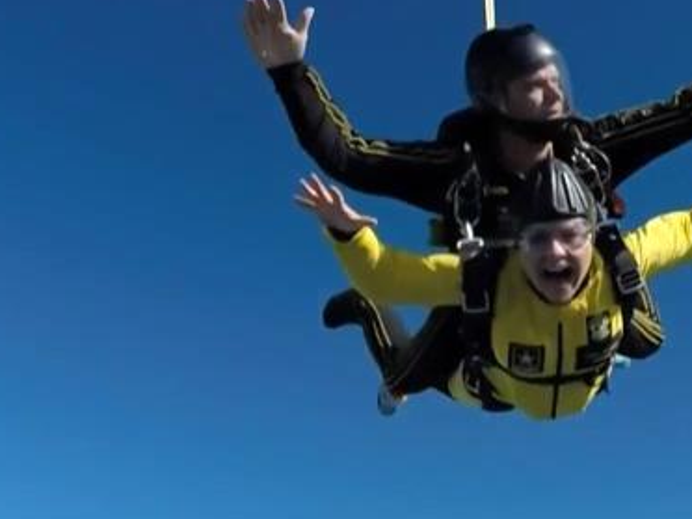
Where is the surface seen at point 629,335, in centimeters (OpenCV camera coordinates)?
(116, 31, 434)

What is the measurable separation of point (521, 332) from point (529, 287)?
191 millimetres

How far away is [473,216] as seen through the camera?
3.74 meters

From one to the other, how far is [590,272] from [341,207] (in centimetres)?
103

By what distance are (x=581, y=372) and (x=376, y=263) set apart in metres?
1.03

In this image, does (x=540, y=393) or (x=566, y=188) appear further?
(x=540, y=393)

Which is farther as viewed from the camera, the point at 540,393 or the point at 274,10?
the point at 540,393

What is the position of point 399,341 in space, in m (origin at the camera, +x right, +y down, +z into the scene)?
(0.26, 0.39, 5.08)

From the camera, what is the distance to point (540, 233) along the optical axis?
11.6 ft

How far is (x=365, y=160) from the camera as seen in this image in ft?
12.1

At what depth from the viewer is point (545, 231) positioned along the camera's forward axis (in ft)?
11.6

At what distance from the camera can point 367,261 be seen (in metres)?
3.60

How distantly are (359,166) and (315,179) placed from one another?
1.12 ft

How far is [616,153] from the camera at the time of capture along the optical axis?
392 cm

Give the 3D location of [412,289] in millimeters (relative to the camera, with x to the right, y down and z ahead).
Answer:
(236, 104, 3783)

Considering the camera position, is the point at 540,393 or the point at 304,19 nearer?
the point at 304,19

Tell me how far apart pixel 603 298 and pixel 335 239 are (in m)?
1.07

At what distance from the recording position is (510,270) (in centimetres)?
384

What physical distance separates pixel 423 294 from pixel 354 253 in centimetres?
41

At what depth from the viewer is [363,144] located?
3699 millimetres

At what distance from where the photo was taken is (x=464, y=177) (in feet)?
12.3
